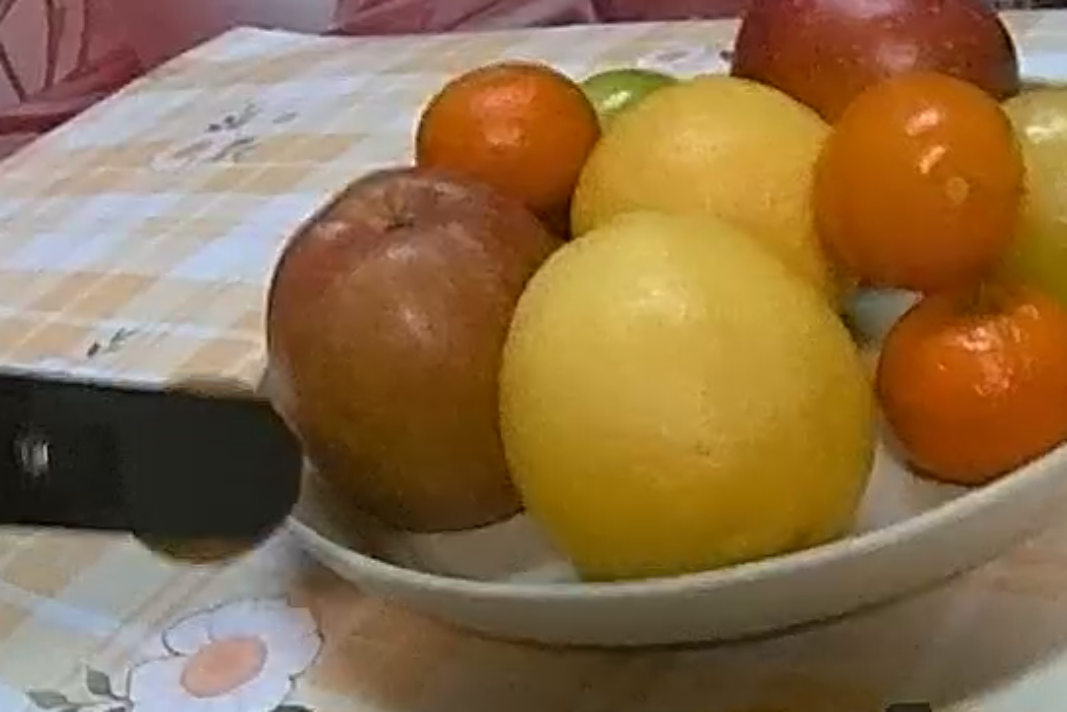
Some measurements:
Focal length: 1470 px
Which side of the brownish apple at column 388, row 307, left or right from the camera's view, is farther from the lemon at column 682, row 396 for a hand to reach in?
Left

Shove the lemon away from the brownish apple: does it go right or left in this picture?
Right

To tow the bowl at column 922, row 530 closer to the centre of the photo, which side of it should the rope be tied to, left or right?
Left

